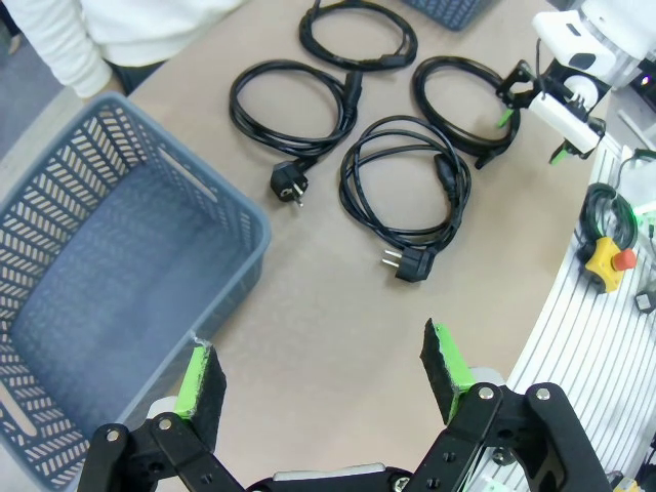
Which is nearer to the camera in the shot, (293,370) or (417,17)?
(293,370)

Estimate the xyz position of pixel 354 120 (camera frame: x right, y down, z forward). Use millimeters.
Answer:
(29, -159, 433)

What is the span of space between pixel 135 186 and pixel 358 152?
0.865ft

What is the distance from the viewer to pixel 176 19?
1.380 feet

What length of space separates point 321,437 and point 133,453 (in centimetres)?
30.3

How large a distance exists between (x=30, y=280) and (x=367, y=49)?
21.01 inches

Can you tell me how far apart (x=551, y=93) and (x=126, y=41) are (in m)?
0.55

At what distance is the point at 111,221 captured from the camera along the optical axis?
37.3cm

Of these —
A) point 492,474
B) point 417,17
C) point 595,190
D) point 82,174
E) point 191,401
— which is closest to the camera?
point 191,401

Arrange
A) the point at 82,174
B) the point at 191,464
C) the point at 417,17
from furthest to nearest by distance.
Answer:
the point at 417,17 → the point at 82,174 → the point at 191,464

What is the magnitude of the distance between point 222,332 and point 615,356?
71.7cm

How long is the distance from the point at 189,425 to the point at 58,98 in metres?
1.93

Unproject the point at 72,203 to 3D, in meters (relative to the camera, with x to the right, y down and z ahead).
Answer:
(-0.276, -0.051, 0.329)

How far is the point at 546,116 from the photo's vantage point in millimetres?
310

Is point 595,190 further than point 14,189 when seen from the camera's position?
Yes

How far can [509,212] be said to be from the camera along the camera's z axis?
442 mm

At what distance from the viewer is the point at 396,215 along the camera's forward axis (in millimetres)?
420

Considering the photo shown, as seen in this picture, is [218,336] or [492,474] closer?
[218,336]

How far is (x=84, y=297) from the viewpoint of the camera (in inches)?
13.73

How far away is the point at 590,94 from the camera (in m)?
0.29

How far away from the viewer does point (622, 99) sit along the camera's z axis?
1.56 metres

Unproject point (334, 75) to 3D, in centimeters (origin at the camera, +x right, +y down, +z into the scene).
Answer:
(0.6, -23.5, 46.0)

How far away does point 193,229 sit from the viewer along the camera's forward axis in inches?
15.17
